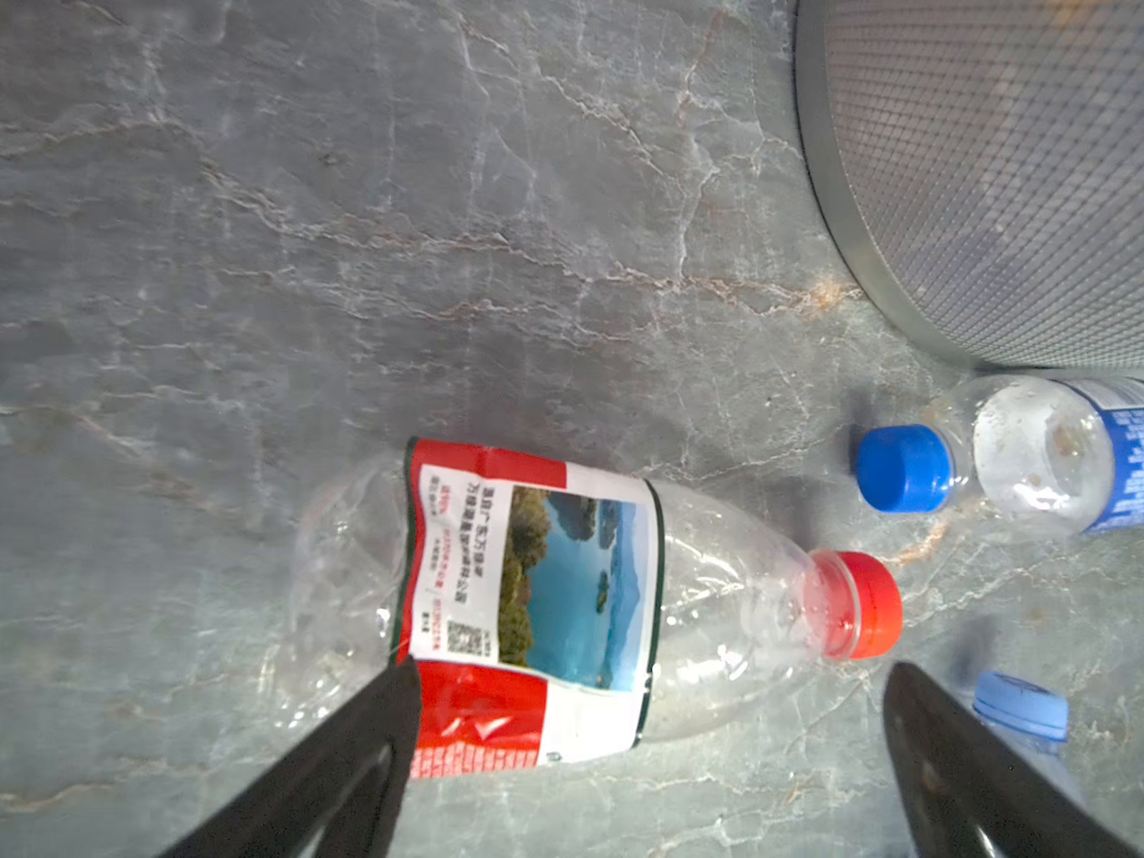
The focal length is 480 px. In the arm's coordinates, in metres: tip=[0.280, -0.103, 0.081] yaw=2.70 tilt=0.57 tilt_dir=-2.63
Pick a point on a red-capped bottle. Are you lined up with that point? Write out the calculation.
Red-capped bottle: at (575, 593)
Where the gripper would land: (602, 649)
Offset right in the image ≈ -0.006 m
Offset up in the image ≈ 0.013 m
Image right, in the arm's axes = (cos(yaw), sin(yaw)) = (cos(2.70), sin(2.70)) = (-0.904, 0.427)
Image up, in the arm's axes = (-sin(yaw), cos(yaw)) = (-0.427, -0.904)
Move = offset right × image right + offset up × image up = -0.006 × (-0.904, 0.427) + 0.013 × (-0.427, -0.904) = (0.000, -0.014) m
New position = tip + move = (0.280, -0.103) + (0.000, -0.014) = (0.280, -0.117) m
Distance to move = √(0.000² + (-0.014)²) = 0.014 m
Lined up (within 0.02 m)? 0.014 < 0.02, so yes
